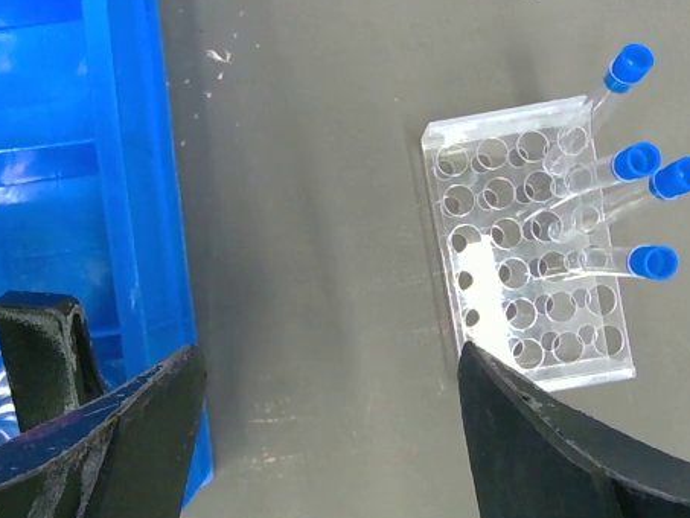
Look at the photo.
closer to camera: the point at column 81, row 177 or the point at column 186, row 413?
The point at column 186, row 413

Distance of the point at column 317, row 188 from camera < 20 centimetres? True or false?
False

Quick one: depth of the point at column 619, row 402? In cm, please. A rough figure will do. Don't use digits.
Thirty-one centimetres

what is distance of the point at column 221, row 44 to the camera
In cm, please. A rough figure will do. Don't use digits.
Thirty-two centimetres

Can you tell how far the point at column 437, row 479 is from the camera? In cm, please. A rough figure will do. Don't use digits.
Thirty-one centimetres

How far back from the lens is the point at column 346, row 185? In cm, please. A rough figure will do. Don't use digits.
Thirty-one centimetres

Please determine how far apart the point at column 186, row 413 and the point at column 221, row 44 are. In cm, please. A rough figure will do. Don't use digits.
Twenty-four centimetres

